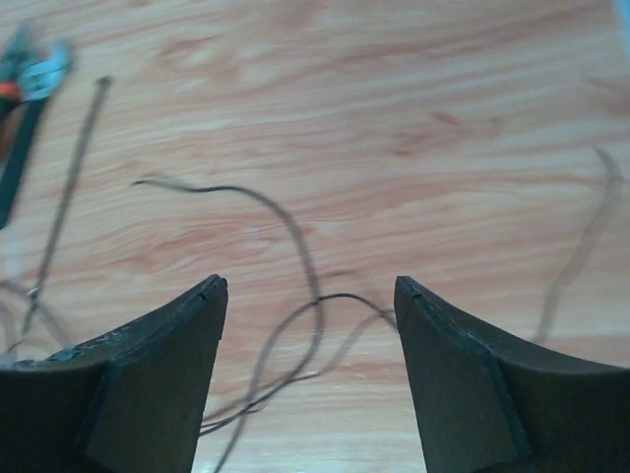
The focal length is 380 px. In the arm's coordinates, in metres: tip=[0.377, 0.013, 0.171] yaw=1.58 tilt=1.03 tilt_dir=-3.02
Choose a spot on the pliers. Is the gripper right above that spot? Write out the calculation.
Pliers: pixel (33, 71)
Where the gripper would land: (340, 288)
Offset right in the image: about -0.290 m
Offset up in the image: about 0.206 m
Image right, in the arm's axes = (cos(yaw), sin(yaw)) = (cos(1.58), sin(1.58)) = (-0.009, 1.000)
Image up, in the arm's axes = (-sin(yaw), cos(yaw)) = (-1.000, -0.009)
Move = offset right * image right + offset up * image up = -0.290 * (-0.009, 1.000) + 0.206 * (-1.000, -0.009) = (-0.203, -0.292) m
Goal = tip + move = (0.377, 0.013) + (-0.203, -0.292) = (0.174, -0.279) m
Length of the move = sqrt((-0.203)^2 + (-0.292)^2) = 0.356 m
Lined up (within 0.02 m)? 0.356 >= 0.02, so no
